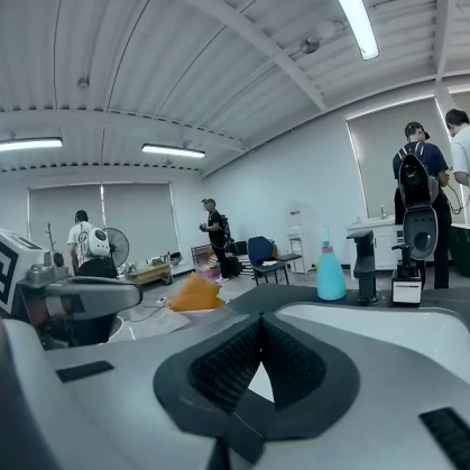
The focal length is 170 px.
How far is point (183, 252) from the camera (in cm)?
440.9
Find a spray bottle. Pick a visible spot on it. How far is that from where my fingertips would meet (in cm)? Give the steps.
Where the fingertips would meet: at (250, 309), depth ≈ 10.7 cm
Spray bottle: at (331, 270), depth ≈ 45.4 cm
Forward = object depth − fingertip depth = 45.4 − 10.7 = 34.7 cm
Right of the fingertips ≈ 20.9 cm
Down from the fingertips ≈ 6.4 cm
Total distance = √(forward² + right² + down²) = √(34.7² + 20.9² + 6.4²) = 41.0 cm
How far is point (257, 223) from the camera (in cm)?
383.8
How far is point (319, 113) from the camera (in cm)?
251.9
